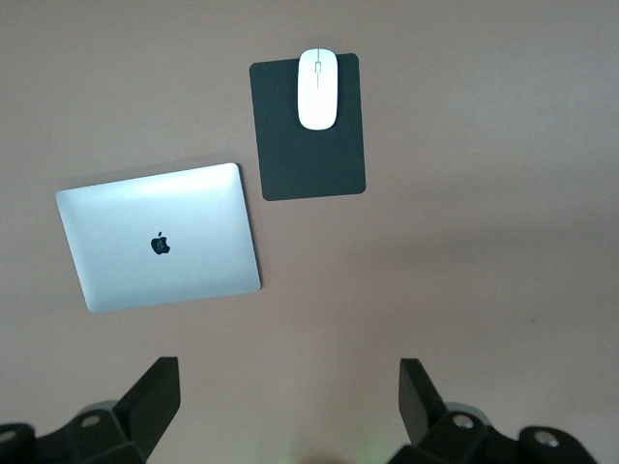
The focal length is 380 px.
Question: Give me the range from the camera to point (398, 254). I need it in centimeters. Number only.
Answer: 61.3

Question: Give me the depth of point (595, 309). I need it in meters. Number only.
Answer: 0.623

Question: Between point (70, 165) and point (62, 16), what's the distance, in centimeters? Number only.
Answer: 22.0

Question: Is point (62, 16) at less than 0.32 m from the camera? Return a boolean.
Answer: False

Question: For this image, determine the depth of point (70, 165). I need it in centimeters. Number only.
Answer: 59.9

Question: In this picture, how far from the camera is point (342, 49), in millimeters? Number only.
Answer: 556

